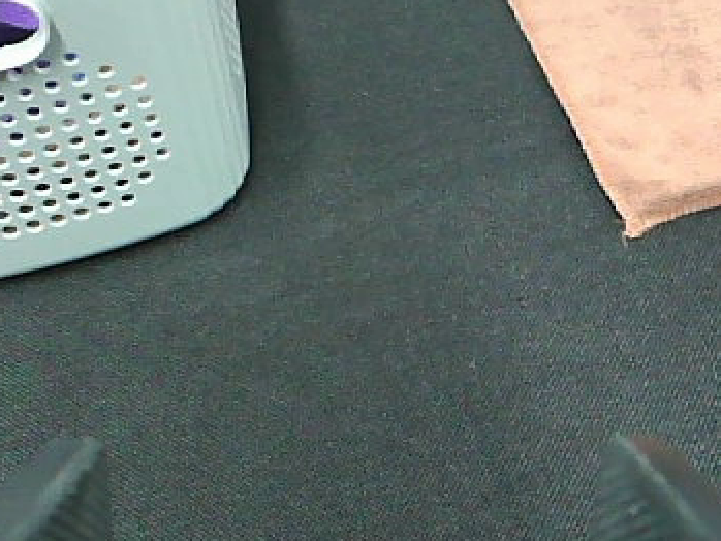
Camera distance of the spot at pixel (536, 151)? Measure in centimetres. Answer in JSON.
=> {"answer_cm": 49.0}
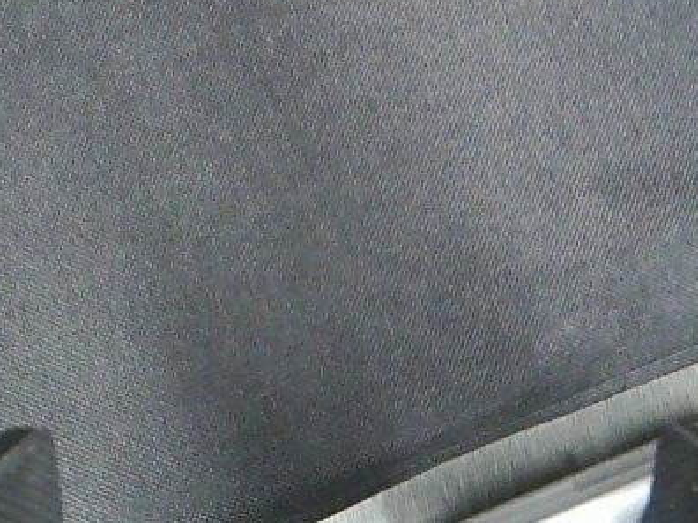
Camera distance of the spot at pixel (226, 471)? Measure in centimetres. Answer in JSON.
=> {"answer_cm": 32.0}
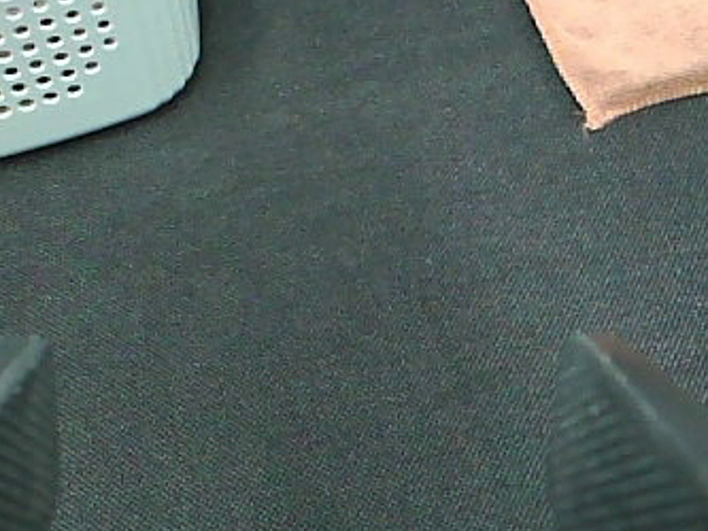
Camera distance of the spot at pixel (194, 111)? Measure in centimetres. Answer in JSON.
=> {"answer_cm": 47.4}
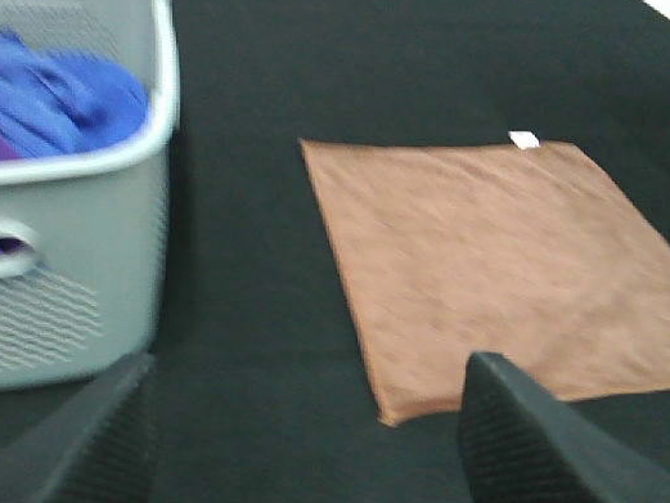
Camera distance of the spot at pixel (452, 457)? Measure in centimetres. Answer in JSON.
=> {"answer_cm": 35.2}
